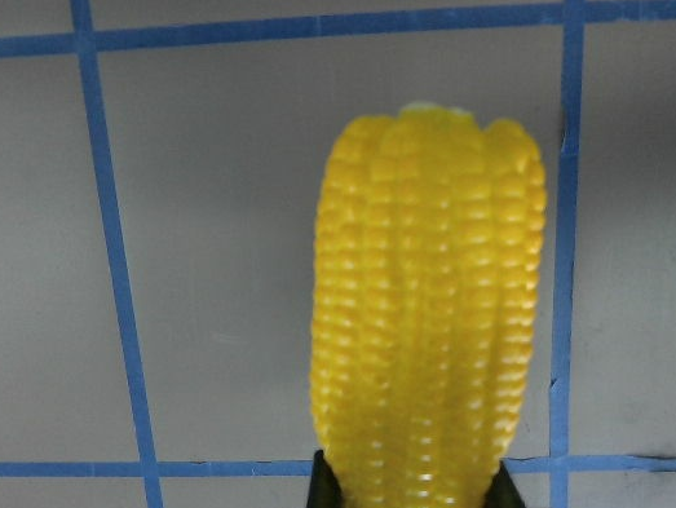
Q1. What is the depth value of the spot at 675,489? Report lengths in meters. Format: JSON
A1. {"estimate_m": 0.329}

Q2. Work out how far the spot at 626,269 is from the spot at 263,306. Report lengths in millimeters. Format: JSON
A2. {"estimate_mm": 192}

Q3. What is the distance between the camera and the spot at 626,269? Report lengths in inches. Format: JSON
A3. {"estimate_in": 12.0}

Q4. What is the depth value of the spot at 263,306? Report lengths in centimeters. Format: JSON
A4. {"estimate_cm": 32.7}

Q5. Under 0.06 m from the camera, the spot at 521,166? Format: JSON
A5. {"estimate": false}

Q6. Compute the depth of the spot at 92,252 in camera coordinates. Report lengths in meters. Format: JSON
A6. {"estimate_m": 0.329}

